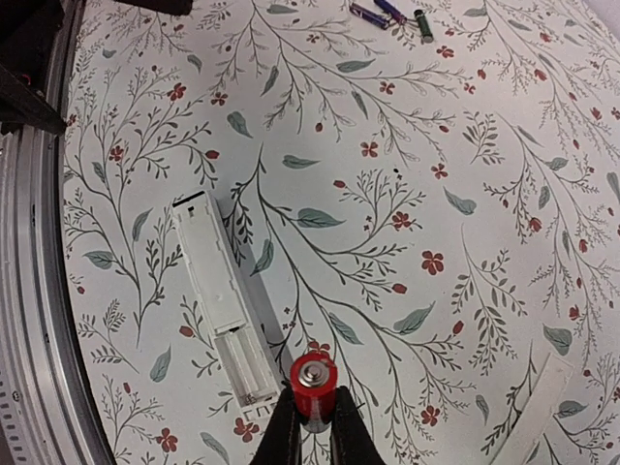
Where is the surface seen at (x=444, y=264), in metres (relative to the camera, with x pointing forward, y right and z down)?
(0.211, 0.090, 0.024)

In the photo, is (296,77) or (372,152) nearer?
(372,152)

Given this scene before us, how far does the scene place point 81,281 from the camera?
0.733 ft

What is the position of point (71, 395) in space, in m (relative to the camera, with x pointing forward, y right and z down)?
(0.199, -0.198, 0.137)

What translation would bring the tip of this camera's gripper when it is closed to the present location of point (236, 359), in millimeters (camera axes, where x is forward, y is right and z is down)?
(92, -46, 26)

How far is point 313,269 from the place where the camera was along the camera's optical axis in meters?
0.216

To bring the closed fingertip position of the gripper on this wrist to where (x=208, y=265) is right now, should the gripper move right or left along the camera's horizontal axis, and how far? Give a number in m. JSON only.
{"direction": "left", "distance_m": 0.065}

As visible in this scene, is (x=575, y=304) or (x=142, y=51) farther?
(x=142, y=51)

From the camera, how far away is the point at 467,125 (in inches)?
9.38

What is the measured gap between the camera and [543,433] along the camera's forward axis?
17.2cm

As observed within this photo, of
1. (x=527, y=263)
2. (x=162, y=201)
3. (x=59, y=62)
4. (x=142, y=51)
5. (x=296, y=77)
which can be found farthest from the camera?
(x=59, y=62)

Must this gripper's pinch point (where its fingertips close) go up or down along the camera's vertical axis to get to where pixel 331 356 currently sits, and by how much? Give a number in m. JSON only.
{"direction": "down", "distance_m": 0.028}

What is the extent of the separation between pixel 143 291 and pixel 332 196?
0.154 m

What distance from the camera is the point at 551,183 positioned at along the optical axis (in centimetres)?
22.1

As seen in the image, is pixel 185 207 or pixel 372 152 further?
pixel 372 152

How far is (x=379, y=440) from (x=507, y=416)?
9.4cm

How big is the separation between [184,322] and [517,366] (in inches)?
9.33

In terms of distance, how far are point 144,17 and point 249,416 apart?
1.383 ft

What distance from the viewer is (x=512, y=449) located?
0.172 m

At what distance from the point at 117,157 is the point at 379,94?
22.9cm

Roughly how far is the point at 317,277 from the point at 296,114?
4.98 inches

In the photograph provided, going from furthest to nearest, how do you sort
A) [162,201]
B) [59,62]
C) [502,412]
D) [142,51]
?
[59,62], [142,51], [162,201], [502,412]

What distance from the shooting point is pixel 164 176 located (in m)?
0.241

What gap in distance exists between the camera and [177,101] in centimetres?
26.1

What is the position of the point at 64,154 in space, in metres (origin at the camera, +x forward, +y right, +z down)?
(0.257, -0.243, -0.074)

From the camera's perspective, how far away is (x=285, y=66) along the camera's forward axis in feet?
0.861

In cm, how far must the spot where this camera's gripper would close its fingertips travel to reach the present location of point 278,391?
10.1
